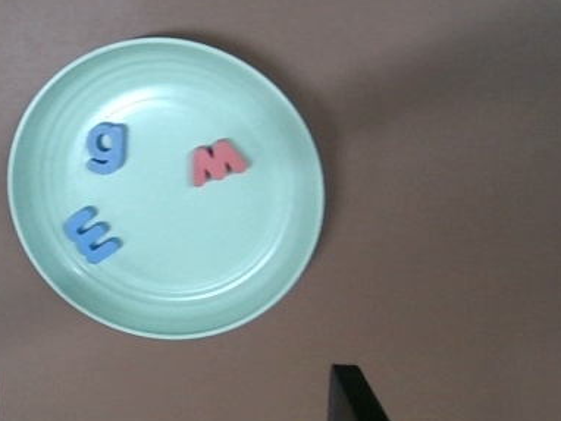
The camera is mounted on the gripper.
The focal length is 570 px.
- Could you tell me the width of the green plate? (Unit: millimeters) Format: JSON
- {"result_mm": 199}
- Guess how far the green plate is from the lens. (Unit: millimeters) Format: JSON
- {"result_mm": 388}
